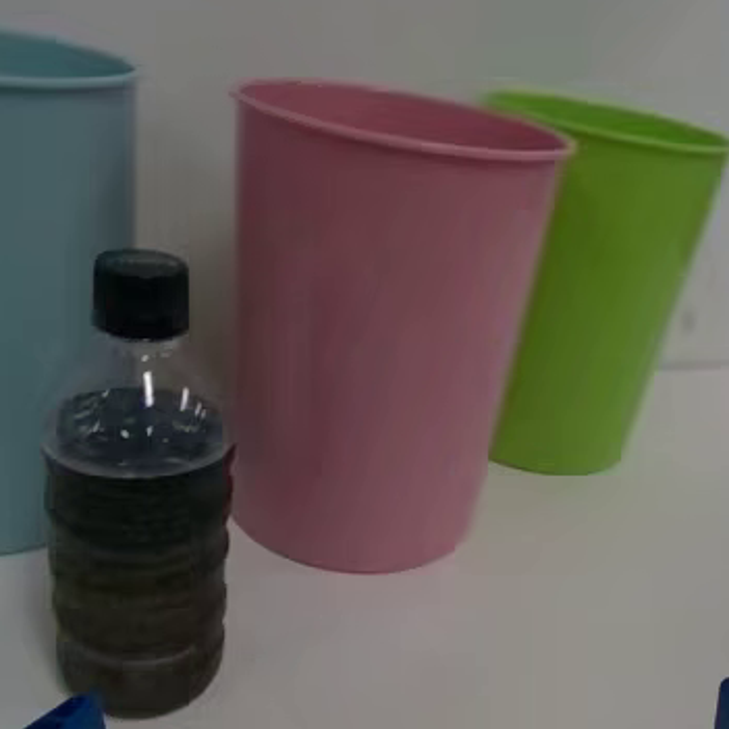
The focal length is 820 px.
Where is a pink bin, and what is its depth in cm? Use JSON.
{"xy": [385, 318], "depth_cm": 35.9}
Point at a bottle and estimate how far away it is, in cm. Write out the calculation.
Position in the image: (142, 489)
Edges: (44, 484), (231, 484)
Span in pixels = 231 − 44 = 187 px
Real span ≈ 6.5 cm
Distance = focal length × real span ÷ span in pixels = 820 × 6.5 ÷ 187 = 28.5 cm
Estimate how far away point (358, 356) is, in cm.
36.9
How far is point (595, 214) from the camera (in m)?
0.465
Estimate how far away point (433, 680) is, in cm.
37.2
